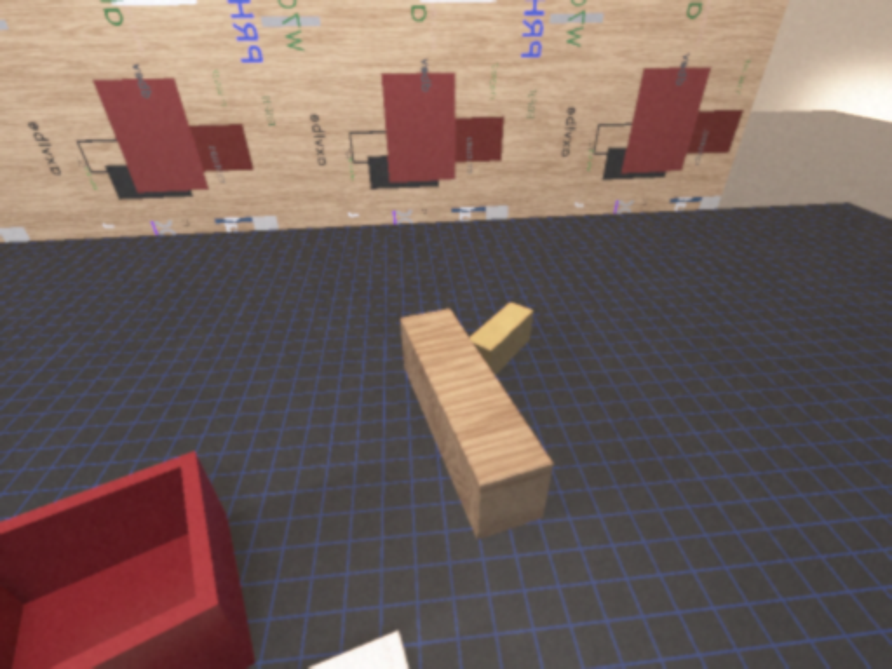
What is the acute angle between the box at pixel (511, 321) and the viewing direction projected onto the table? Approx. 36°.
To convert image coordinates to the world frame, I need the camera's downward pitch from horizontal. Approx. 35°.
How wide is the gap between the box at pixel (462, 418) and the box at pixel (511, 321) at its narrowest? Approx. 0.5 cm.
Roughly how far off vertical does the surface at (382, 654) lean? Approx. 90°.
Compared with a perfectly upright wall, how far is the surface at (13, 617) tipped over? Approx. 2°.
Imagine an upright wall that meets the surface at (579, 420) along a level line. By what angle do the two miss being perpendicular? Approx. 0°.
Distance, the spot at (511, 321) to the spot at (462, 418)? Approx. 11.2 cm.
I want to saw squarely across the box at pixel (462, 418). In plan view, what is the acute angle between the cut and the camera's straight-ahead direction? Approx. 71°.
